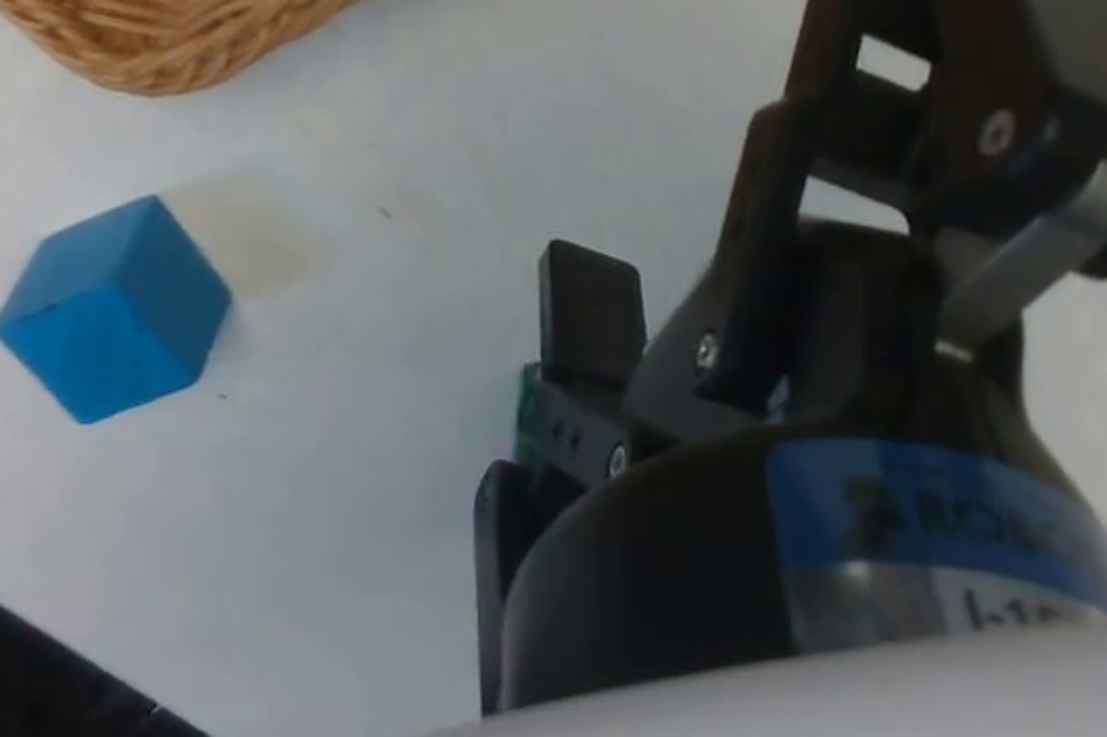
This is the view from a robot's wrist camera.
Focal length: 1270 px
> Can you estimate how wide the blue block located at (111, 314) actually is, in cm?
6.7
